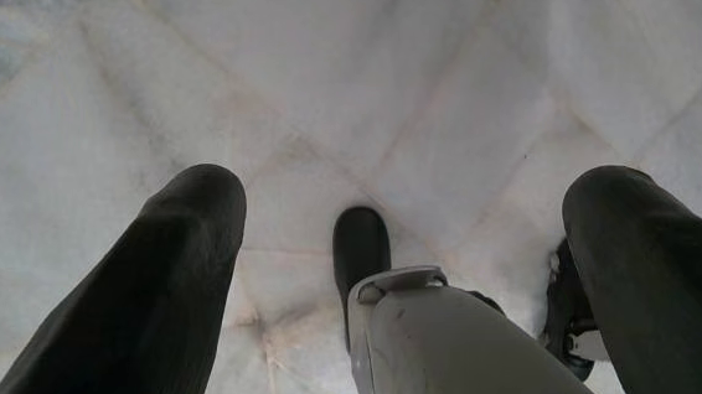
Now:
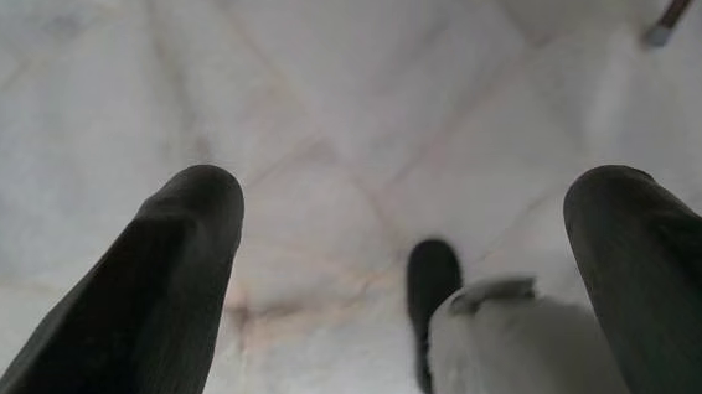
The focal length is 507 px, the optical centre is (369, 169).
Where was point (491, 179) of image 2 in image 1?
[475, 142]
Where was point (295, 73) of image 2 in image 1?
[257, 74]
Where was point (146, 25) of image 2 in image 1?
[86, 52]
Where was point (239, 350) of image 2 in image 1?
[263, 359]
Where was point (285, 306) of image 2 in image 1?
[299, 309]
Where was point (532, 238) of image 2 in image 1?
[525, 192]
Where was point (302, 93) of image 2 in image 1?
[268, 94]
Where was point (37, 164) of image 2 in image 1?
[8, 222]
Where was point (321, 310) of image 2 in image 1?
[335, 305]
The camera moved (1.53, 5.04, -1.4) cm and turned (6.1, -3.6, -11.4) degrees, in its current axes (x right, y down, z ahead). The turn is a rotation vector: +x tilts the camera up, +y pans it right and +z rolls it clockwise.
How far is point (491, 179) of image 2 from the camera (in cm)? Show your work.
Same point in image 1: (475, 142)
Lens distortion: small
Without the rotation = (475, 142) rotated by (-6.1, 3.6, 11.4) degrees = (507, 221)
Parallax in y = 221 − 179 = 42 px
Pixels from centre = 221 − 169 = 52 px
Depth = (focal length × move down − pixels from centre × move ahead) / parallax = (507 × 5.04 − 52 × (-1.4)) / 42 = (2555.28 − (-72.8)) / 42 = 2628.08 / 42 = 62.6 cm
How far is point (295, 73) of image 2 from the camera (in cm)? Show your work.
Same point in image 1: (257, 74)
Lens distortion: small
Without the rotation = (257, 74) rotated by (-6.1, 3.6, 11.4) degrees = (306, 113)
Parallax in y = 113 − 73 = 40 px
Pixels from centre = 113 − 169 = -56 px
Depth = (focal length × move down − pixels from centre × move ahead) / parallax = (507 × 5.04 − (-56) × (-1.4)) / 40 = (2555.28 − 78.4) / 40 = 2476.88 / 40 = 61.9 cm
